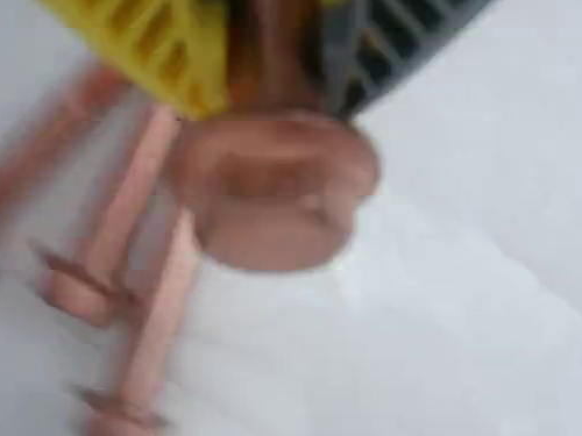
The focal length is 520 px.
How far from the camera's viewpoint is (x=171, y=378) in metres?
0.239

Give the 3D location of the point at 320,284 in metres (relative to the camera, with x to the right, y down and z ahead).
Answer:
(0.013, 0.030, 0.237)

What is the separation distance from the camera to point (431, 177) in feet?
0.773

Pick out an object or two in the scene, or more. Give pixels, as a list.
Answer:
- copper bolt [274, 192]

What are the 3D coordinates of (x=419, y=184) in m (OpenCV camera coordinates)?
(0.058, -0.015, 0.236)

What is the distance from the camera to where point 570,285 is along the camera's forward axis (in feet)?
0.771

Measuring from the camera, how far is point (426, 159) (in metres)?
0.236

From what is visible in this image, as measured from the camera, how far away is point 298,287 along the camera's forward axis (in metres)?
0.237

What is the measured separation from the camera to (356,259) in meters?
0.237

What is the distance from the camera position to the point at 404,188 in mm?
236

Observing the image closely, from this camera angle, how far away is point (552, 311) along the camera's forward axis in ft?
0.773
